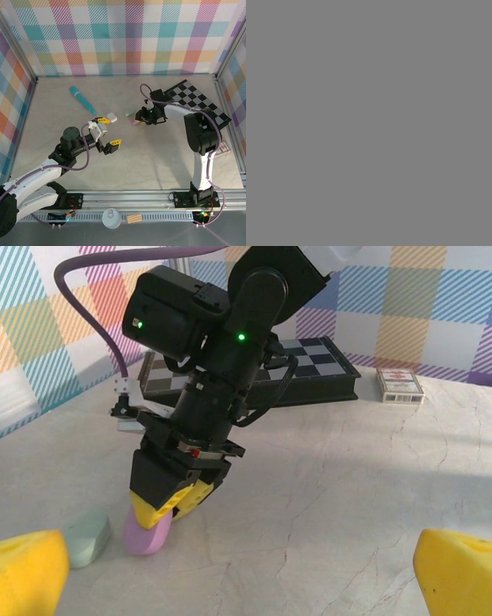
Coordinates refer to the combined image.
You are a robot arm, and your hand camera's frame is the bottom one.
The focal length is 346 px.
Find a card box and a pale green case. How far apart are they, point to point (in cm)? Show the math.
Card box: pixel (399, 384), depth ≈ 55.3 cm
Pale green case: pixel (87, 538), depth ≈ 32.9 cm
Difference across the image ≈ 44.1 cm
Depth difference = 55.3 - 32.9 = 22.4 cm
Distance = sqrt(difference across the image^2 + depth difference^2) = sqrt(44.1^2 + 22.4^2) = 49.5 cm
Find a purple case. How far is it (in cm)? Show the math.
Location: (147, 532)
Opposite edges: (124, 528), (167, 534)
Size in the image = sqrt((167 - 124)^2 + (534 - 528)^2) = 43 px
Actual size ≈ 4.2 cm
Distance = focal length * actual size / size in the image = 346 * 4.2 / 43 = 33.8 cm
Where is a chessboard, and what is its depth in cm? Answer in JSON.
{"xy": [304, 379], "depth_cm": 53.8}
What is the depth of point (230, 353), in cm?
29.0
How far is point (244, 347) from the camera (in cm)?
28.8
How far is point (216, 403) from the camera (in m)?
0.298
